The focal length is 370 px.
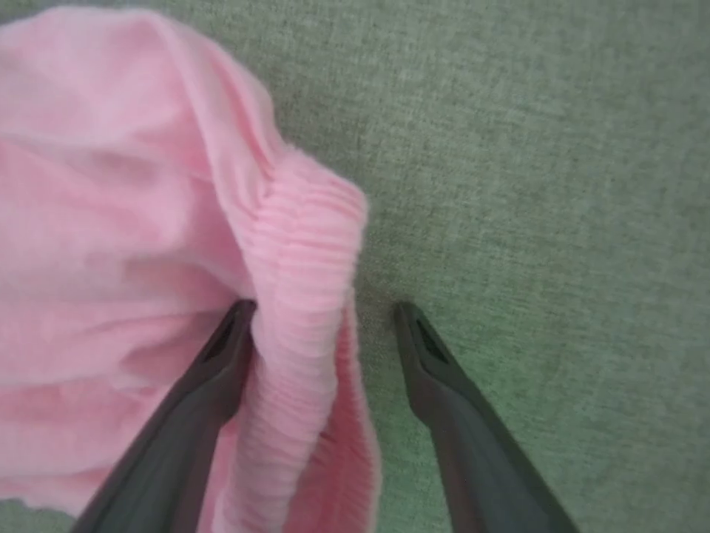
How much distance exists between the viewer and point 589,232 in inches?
3.88

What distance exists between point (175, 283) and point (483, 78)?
0.313 ft

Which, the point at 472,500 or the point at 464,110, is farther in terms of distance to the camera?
the point at 464,110

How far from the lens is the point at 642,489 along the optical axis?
0.357ft

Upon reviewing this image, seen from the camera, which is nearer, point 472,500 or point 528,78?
point 472,500

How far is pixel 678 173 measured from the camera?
0.099 meters

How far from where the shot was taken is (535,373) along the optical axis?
102 millimetres

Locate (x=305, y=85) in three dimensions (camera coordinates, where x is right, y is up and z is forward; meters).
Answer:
(-0.012, 0.046, 0.091)

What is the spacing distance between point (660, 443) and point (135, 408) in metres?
0.149

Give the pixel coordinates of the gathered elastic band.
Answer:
(305, 244)

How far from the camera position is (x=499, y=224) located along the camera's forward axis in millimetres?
97

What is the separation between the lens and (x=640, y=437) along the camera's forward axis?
0.106 m

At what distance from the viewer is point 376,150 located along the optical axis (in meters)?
0.094

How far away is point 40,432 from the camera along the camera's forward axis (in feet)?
0.319

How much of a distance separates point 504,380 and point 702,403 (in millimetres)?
58

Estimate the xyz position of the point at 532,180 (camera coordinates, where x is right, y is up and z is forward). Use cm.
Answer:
(4.5, 2.2, 9.7)
